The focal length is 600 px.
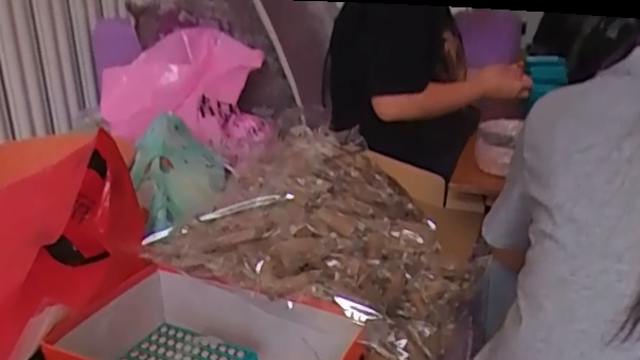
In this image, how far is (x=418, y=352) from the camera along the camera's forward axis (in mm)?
708

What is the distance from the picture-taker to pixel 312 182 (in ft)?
2.725

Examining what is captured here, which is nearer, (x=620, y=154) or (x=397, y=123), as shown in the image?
(x=620, y=154)

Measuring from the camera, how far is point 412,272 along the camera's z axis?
0.779m

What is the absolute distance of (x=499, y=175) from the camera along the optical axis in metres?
1.070

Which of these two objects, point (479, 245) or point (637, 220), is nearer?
point (637, 220)

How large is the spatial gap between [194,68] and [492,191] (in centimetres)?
63.9

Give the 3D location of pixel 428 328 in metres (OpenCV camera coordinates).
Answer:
(0.136, 0.186, 0.747)

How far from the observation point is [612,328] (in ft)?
1.501

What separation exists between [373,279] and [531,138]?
25.9 cm

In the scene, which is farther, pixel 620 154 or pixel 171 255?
pixel 171 255

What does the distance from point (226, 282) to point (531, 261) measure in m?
0.346

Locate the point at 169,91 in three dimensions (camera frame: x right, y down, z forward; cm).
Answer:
(-29.6, -17.3, 117.2)

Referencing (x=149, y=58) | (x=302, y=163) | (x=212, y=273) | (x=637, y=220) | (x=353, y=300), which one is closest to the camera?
(x=637, y=220)

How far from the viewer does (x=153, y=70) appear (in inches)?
46.35

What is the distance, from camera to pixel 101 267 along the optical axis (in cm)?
71.1

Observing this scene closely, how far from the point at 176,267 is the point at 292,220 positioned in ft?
0.511

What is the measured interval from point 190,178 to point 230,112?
0.281 metres

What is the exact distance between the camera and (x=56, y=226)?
27.17 inches

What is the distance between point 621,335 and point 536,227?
0.137 m

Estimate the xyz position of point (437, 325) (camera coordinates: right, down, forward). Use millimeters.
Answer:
(150, 186, 765)

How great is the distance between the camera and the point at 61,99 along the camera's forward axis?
4.680 ft

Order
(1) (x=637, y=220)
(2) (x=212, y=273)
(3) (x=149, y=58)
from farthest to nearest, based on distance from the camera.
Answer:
(3) (x=149, y=58), (2) (x=212, y=273), (1) (x=637, y=220)
